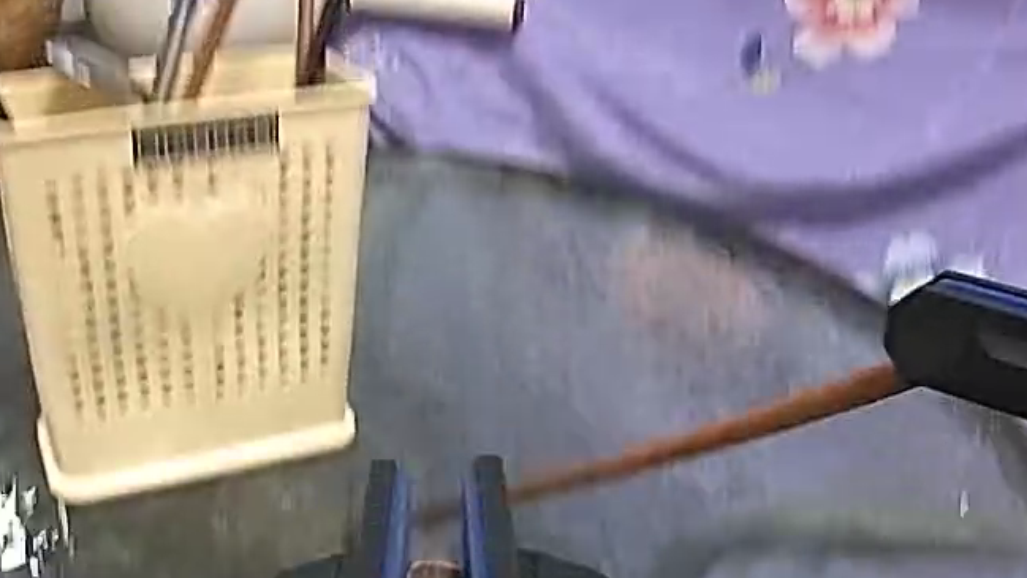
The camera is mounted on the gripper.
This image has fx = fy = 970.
**Check whether the width of the cream perforated utensil basket @ (185, 243) is under 23 cm. Return a boolean.**
true

**Which is the more distant of the cream perforated utensil basket @ (185, 243) and the purple flowered cloth @ (898, 100)?**
The farther one is the purple flowered cloth.

**Not the pixel distance, the real one: how far is the cream perforated utensil basket @ (185, 243) from the purple flowered cloth @ (898, 100)?**
Close to 75.9 cm.

